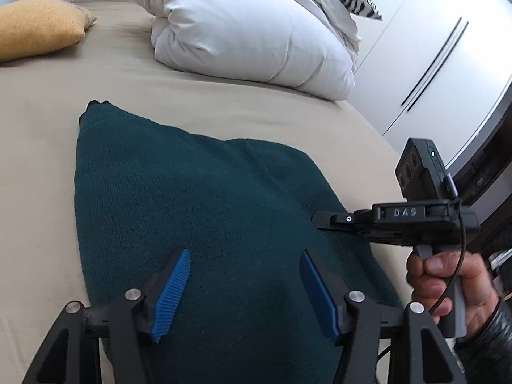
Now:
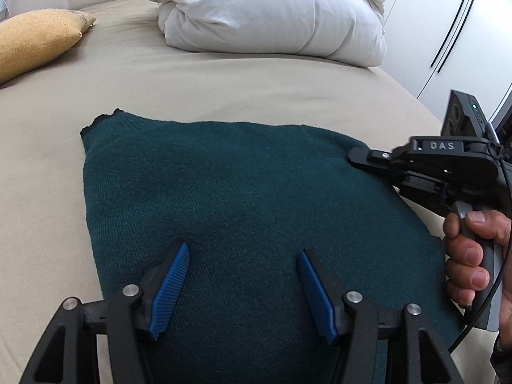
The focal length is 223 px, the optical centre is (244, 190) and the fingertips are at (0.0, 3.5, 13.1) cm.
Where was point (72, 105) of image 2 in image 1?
[70, 97]
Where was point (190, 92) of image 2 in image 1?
[167, 105]
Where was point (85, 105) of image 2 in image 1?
[81, 100]
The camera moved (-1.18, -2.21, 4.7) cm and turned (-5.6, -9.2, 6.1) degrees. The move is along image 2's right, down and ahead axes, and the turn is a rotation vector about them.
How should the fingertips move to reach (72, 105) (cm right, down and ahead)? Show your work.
In image 1: (70, 97)
Lens distortion: too large to triangulate
Estimated depth ≈ 18.7 cm
Right of the camera ≈ -20.2 cm
Down from the camera ≈ -9.9 cm
From the fingertips = (right, down, depth) - fingertips = (-20.2, -9.9, 18.7) - (0.0, 3.5, 13.1) = (-20.2, -13.4, 5.6) cm
Between the fingers? no
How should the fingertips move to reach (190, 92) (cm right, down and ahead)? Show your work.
In image 1: (167, 105)
Lens distortion: too large to triangulate
Estimated depth ≈ 23.3 cm
Right of the camera ≈ -6.2 cm
Down from the camera ≈ -11.2 cm
From the fingertips = (right, down, depth) - fingertips = (-6.2, -11.2, 23.3) - (0.0, 3.5, 13.1) = (-6.2, -14.7, 10.2) cm
Between the fingers? no
